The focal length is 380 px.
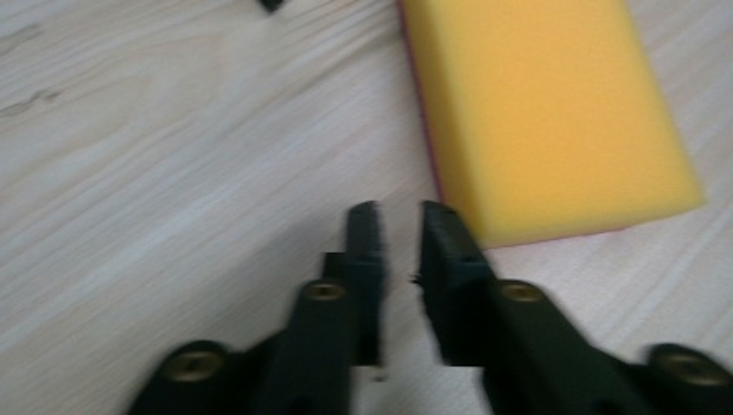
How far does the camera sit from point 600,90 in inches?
4.62

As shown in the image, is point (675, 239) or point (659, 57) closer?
point (675, 239)

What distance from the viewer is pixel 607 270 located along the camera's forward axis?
13.4cm

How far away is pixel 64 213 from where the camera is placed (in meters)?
0.12

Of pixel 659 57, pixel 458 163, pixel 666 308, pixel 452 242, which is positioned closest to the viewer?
pixel 452 242

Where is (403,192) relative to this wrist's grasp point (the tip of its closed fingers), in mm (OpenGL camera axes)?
(3, 13, -19)

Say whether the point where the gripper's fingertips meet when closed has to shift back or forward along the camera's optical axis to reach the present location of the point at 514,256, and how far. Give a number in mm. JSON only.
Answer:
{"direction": "forward", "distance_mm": 18}

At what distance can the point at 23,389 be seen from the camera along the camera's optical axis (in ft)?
0.35

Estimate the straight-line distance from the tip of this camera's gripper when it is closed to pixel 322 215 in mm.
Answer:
29

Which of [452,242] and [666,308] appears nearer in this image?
[452,242]

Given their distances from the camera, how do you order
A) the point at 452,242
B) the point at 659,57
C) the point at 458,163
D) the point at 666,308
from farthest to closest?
the point at 659,57, the point at 666,308, the point at 458,163, the point at 452,242

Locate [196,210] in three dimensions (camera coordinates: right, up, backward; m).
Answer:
(-0.056, -0.001, -0.124)

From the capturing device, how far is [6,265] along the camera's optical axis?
0.373 feet

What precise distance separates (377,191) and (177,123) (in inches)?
2.90

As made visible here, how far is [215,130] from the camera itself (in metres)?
0.13

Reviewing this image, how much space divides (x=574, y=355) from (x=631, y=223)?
80mm

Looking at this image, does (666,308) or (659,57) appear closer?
(666,308)

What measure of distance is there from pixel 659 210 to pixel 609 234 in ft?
0.10

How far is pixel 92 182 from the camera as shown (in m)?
0.12

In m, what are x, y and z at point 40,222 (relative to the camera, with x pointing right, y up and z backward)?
(-0.103, -0.005, -0.118)

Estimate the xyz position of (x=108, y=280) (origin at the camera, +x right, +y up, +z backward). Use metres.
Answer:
(-0.080, -0.023, -0.116)

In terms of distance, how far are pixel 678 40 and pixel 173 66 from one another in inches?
8.28

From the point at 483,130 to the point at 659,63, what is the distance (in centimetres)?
11.1

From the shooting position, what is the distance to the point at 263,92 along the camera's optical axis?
0.14m

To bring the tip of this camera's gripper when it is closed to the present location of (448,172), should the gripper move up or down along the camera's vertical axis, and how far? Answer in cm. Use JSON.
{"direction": "up", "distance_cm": 1.9}

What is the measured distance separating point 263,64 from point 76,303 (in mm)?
100

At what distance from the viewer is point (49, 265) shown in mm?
115
